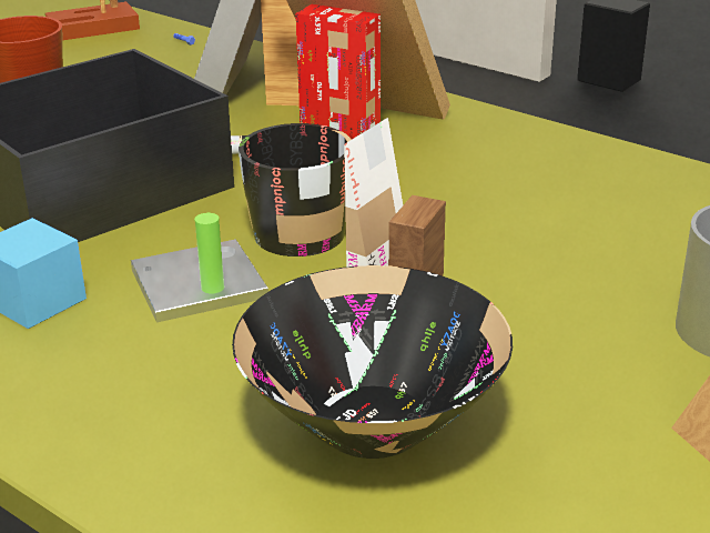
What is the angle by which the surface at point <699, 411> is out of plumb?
37 degrees
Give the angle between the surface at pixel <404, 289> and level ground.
56 degrees
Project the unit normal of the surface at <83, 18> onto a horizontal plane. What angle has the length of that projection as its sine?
1 degree
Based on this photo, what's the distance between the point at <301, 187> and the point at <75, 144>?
184 mm
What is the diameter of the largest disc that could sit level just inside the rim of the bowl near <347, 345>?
166 mm
